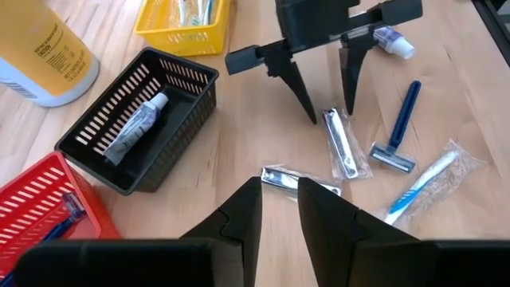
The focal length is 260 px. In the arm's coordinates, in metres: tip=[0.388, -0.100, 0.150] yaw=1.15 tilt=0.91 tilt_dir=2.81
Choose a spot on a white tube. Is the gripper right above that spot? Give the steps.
White tube: pixel (142, 119)
Spot straight below the gripper: (288, 252)
Offset right in the picture ≈ -0.159 m
Offset up in the picture ≈ 0.142 m
Picture right, in the arm's axes = (cos(yaw), sin(yaw)) = (cos(1.15), sin(1.15)) = (0.408, 0.913)
Picture up, in the arm's axes = (-sin(yaw), cos(yaw)) = (-0.913, 0.408)
Move = offset right × picture right + offset up × picture up = -0.159 × (0.408, 0.913) + 0.142 × (-0.913, 0.408) = (-0.195, -0.087) m
Goal = tip + move = (0.388, -0.100) + (-0.195, -0.087) = (0.193, -0.187) m
Length of the move = √((-0.195)² + (-0.087)²) = 0.214 m
Lined up (within 0.02 m)? 0.214 ≥ 0.02, so no
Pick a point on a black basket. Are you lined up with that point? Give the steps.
Black basket: pixel (158, 72)
Spot straight below the gripper: (288, 252)
Offset right in the picture ≈ -0.150 m
Offset up in the picture ≈ 0.211 m
Picture right, in the arm's axes = (cos(yaw), sin(yaw)) = (cos(1.15), sin(1.15)) = (0.408, 0.913)
Picture up, in the arm's axes = (-sin(yaw), cos(yaw)) = (-0.913, 0.408)
Move = offset right × picture right + offset up × picture up = -0.150 × (0.408, 0.913) + 0.211 × (-0.913, 0.408) = (-0.254, -0.051) m
Goal = tip + move = (0.388, -0.100) + (-0.254, -0.051) = (0.134, -0.151) m
Length of the move = √((-0.254)² + (-0.051)²) = 0.259 m
Lined up (within 0.02 m)? 0.259 ≥ 0.02, so no
